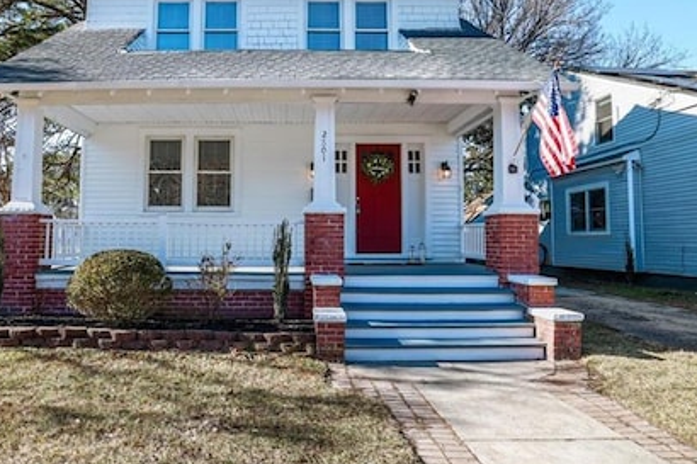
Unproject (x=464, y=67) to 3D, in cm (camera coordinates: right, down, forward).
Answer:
(173, -252, 829)

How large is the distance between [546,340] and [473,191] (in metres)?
24.1

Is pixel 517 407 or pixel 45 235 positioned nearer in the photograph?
pixel 517 407

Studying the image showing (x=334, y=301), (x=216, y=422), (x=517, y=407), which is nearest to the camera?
(x=216, y=422)

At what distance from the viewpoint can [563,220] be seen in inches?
759

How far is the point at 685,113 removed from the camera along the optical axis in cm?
1432

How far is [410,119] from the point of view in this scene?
33.2 feet

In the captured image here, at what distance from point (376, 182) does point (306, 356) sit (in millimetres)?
4766

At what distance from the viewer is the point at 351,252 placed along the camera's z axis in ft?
33.2

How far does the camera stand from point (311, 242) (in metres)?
7.38

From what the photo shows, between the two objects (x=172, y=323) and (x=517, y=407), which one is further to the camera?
(x=172, y=323)

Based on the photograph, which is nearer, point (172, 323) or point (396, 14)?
point (172, 323)

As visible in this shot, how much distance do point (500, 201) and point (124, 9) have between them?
308 inches

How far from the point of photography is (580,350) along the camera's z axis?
6995 millimetres

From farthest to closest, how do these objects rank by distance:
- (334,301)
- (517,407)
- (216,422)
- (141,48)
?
1. (141,48)
2. (334,301)
3. (517,407)
4. (216,422)

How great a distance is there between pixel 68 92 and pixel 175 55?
6.96 ft

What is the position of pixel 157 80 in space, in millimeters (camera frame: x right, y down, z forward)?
(-2772, -2193, 7275)

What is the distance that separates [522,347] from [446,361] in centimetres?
101

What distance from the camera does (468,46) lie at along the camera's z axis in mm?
9437

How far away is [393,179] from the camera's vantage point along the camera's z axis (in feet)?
34.1

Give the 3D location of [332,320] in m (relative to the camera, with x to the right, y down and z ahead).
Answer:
(-0.22, 1.04, 6.29)

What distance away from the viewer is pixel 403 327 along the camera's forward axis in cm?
704

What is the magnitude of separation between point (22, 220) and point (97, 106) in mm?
2138
